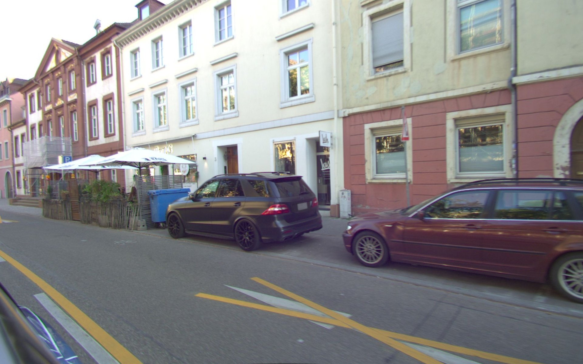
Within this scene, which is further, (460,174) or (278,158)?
(278,158)

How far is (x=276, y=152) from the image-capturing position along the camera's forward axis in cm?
1237

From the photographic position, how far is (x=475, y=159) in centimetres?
826

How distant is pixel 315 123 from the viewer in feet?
36.3

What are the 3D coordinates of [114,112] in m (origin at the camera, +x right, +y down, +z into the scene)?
(-11.34, -4.35, 19.97)

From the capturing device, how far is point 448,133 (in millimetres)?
8336

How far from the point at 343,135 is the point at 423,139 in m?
2.62

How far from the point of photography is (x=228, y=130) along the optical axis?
13674mm

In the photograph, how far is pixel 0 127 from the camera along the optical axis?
118 ft

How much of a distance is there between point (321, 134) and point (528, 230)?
24.5 ft

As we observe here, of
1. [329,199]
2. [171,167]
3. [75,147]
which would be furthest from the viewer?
[75,147]

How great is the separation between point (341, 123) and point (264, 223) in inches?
215

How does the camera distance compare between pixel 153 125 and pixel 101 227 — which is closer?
pixel 101 227

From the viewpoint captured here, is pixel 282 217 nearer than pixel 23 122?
Yes

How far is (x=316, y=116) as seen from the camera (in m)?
11.0

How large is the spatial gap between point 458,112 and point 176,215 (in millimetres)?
8126

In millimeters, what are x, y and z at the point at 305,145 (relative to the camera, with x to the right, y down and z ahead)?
(675, -1288, 11396)

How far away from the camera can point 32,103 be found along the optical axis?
3029 centimetres

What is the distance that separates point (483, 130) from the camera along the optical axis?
11595 mm

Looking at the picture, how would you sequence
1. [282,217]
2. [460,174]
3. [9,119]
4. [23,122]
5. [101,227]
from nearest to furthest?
[282,217] → [460,174] → [101,227] → [23,122] → [9,119]

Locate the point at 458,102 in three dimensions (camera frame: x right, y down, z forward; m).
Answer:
(4.62, -2.05, 8.18)

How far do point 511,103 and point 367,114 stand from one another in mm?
3788

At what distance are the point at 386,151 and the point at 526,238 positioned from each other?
789 cm
